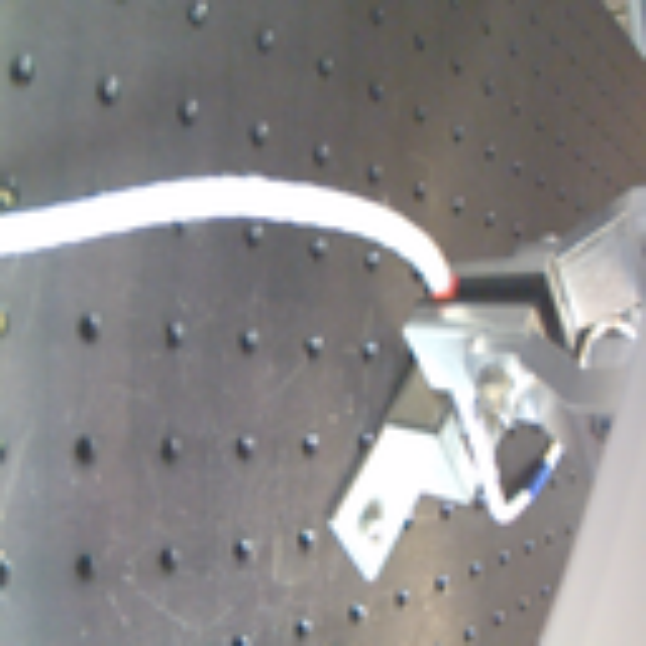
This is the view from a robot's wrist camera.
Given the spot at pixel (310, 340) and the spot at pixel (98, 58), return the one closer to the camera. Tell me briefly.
The spot at pixel (98, 58), by the look of it.

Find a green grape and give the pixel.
I can't answer that: there isn't a green grape in the photo.

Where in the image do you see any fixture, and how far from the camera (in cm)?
(406, 481), 19.4 cm

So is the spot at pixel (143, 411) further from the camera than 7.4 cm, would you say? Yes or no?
Yes

